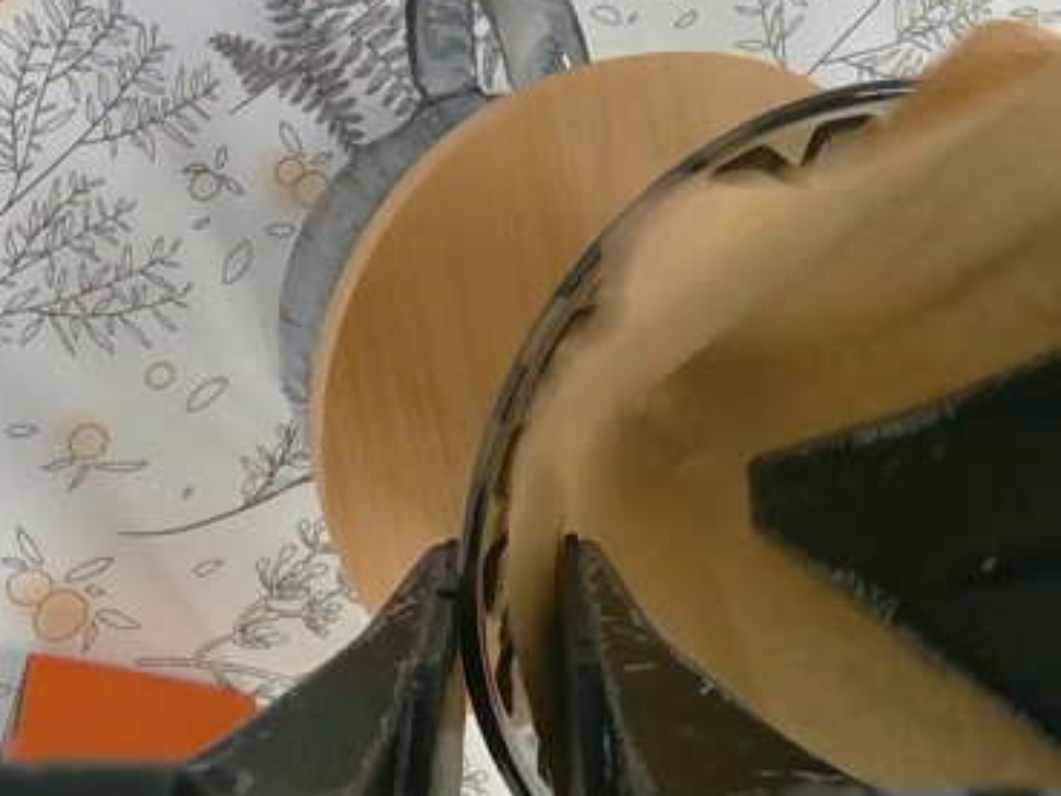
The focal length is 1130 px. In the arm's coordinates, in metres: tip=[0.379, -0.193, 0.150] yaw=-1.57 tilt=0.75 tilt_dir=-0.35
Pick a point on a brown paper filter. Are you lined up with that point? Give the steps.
Brown paper filter: at (1056, 188)
Going straight down, the gripper lands at: (510, 571)
Gap right in the image: about 0.062 m
Gap up in the image: about 0.050 m
Image right, in the arm's axes = (cos(yaw), sin(yaw)) = (cos(-1.57), sin(-1.57)) = (0.001, -1.000)
Image up, in the arm's axes = (-sin(yaw), cos(yaw)) = (1.000, 0.001)
Move = gap right * image right + gap up * image up = 0.062 * (0.001, -1.000) + 0.050 * (1.000, 0.001) = (0.050, -0.062) m
New position = tip + move = (0.379, -0.193) + (0.050, -0.062) = (0.429, -0.255) m
Distance to move = sqrt(0.050^2 + (-0.062)^2) = 0.080 m
Lined up (within 0.02 m)? 0.080 >= 0.02, so no
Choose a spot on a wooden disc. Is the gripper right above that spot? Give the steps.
Wooden disc: at (481, 231)
Going straight down, the gripper lands at: (510, 571)
Gap right in the image: about 0.007 m (measured in the arm's xy plane; from this camera angle, the point appears left of the landing spot)
Gap up in the image: about 0.045 m
Image right, in the arm's axes = (cos(yaw), sin(yaw)) = (cos(-1.57), sin(-1.57)) = (0.001, -1.000)
Image up, in the arm's axes = (-sin(yaw), cos(yaw)) = (1.000, 0.001)
Move = gap right * image right + gap up * image up = 0.007 * (0.001, -1.000) + 0.045 * (1.000, 0.001) = (0.045, -0.007) m
New position = tip + move = (0.379, -0.193) + (0.045, -0.007) = (0.424, -0.200) m
Distance to move = sqrt(0.045^2 + (-0.007)^2) = 0.046 m
Lined up (within 0.02 m)? 0.046 >= 0.02, so no
